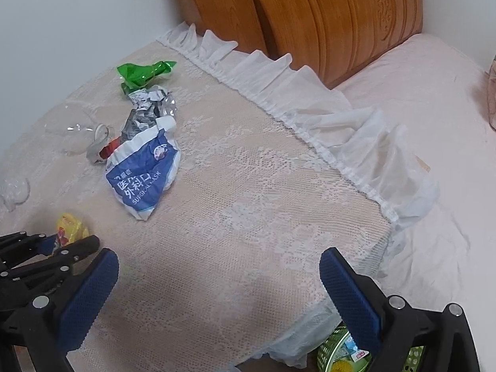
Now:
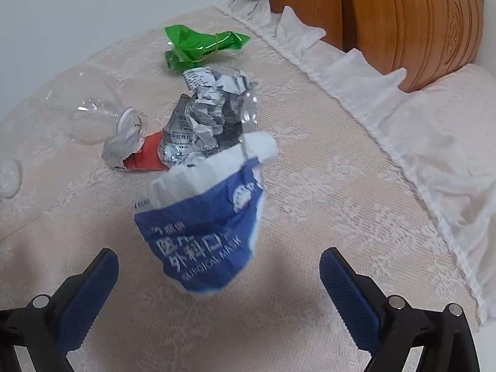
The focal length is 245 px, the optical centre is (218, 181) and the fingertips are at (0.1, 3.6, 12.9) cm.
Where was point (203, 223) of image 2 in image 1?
[140, 168]
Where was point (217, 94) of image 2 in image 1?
[148, 103]
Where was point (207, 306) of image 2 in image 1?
[154, 226]
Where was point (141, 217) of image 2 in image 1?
[109, 174]
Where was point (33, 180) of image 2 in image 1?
[38, 187]
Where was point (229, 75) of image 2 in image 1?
[154, 90]
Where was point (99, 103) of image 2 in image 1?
[81, 125]
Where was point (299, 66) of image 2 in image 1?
[212, 74]
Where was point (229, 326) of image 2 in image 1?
[167, 235]
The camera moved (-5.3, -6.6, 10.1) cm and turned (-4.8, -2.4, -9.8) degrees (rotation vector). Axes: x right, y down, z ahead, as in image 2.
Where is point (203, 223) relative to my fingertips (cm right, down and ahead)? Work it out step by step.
In image 1: (140, 168)
Lens distortion: small
Without the rotation = (140, 168) rotated by (4.8, 2.4, 9.8) degrees = (155, 135)
Parallax in y = 135 − 223 = -88 px
Pixels from centre = 135 − 181 = -46 px
Depth = (focal length × move down − pixels from centre × move ahead) / parallax = (245 × (-6.6) − (-46) × 10.1) / (-88) = (-1617 − (-464.6)) / (-88) = -1152.4 / (-88) = 13.1 cm
Right of the camera = (x − centre x) × depth / focal length = (203 − 218) × 13.1 / 245 = -0.8 cm
Down from the camera = (y − centre y) × depth / focal length = (223 − 181) × 13.1 / 245 = 2.2 cm
From the fingertips = (right, down, depth) − fingertips = (-0.8, 2.2, 13.1) − (0.1, 3.6, 12.9) = (-0.9, -1.4, 0.2) cm
Between the fingers? maybe
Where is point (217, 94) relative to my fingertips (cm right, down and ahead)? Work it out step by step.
In image 1: (148, 103)
Lens distortion: too large to triangulate
Depth ≈ 16.7 cm
Right of the camera ≈ 0.0 cm
Down from the camera ≈ -6.2 cm
From the fingertips = (right, down, depth) − fingertips = (0.0, -6.2, 16.7) − (0.1, 3.6, 12.9) = (-0.1, -9.8, 3.8) cm
Between the fingers? no
